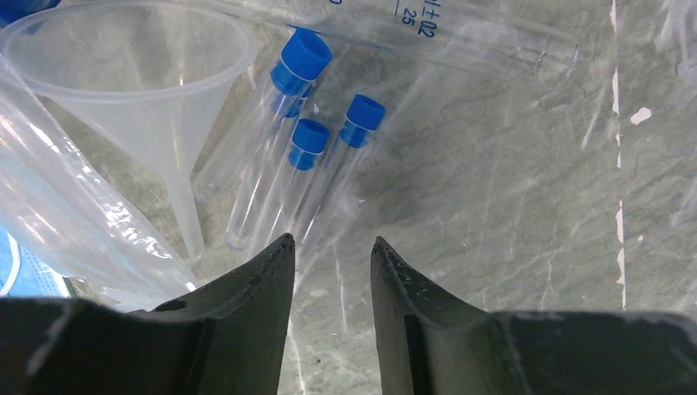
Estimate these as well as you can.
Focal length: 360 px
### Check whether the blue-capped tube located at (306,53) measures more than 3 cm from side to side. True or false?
False

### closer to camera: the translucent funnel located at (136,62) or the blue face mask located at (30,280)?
The translucent funnel

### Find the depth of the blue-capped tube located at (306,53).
10.0 cm

